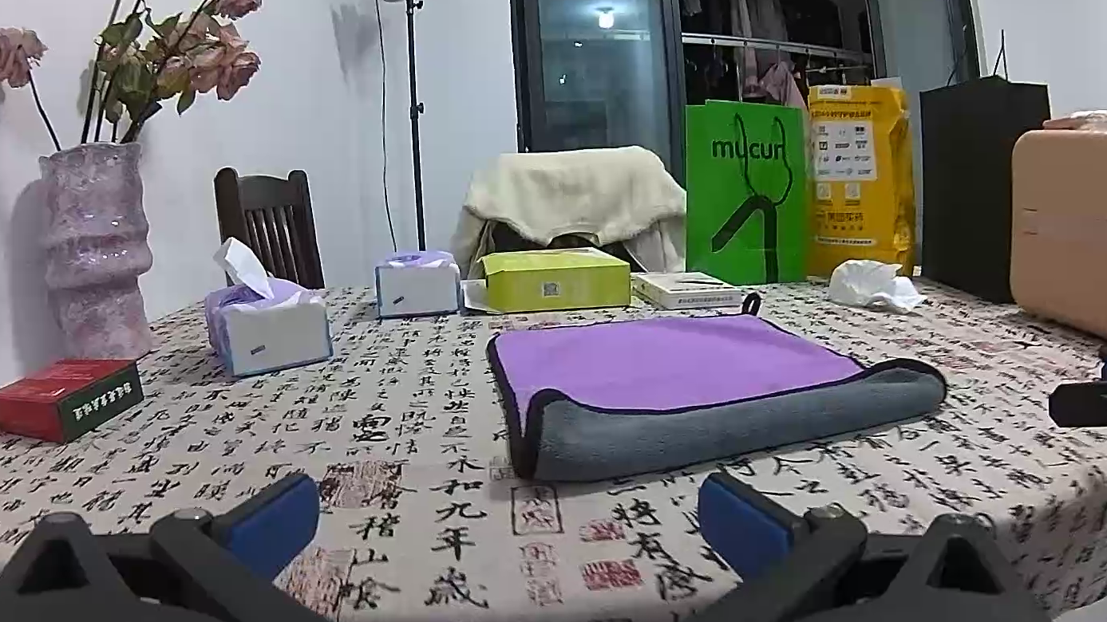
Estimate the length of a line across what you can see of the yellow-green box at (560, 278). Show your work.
Physical size ~ 17.2 cm
Edges: (486, 283), (630, 275)
Apparent size = sqrt((630 - 486)**2 + (283 - 275)**2) = 144 px
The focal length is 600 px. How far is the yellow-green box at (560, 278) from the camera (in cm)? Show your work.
Depth = focal length * physical size / apparent size = 600 * 17.2 / 144 = 71.7 cm
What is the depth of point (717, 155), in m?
0.796
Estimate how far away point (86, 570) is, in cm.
6.5
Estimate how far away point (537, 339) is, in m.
0.563
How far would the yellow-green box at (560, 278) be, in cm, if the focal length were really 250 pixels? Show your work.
Depth = focal length * physical size / apparent size = 250 * 17.2 / 144 = 29.9 cm
